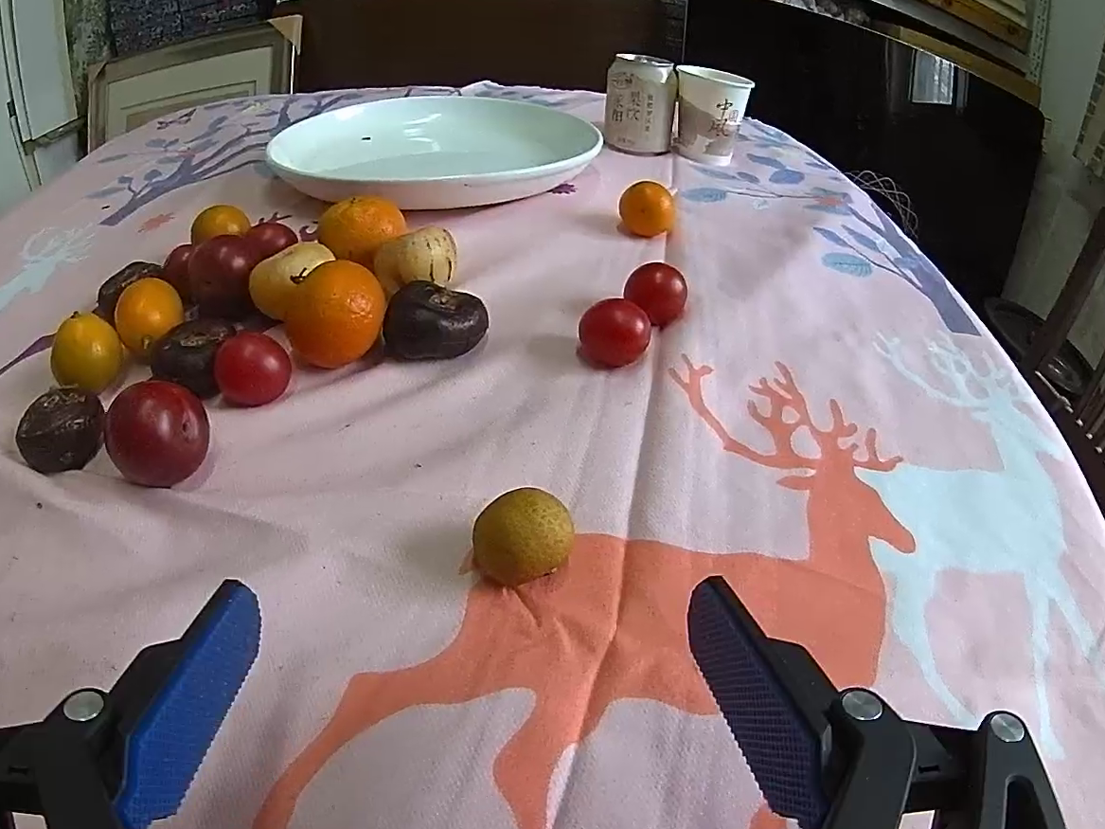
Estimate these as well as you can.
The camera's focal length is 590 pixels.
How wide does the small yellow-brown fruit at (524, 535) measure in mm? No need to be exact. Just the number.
31
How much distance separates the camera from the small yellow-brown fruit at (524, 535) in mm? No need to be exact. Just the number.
158
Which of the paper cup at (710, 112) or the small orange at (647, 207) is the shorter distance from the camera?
small orange
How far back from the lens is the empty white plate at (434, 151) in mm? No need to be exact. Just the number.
464
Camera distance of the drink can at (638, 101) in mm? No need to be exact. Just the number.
445
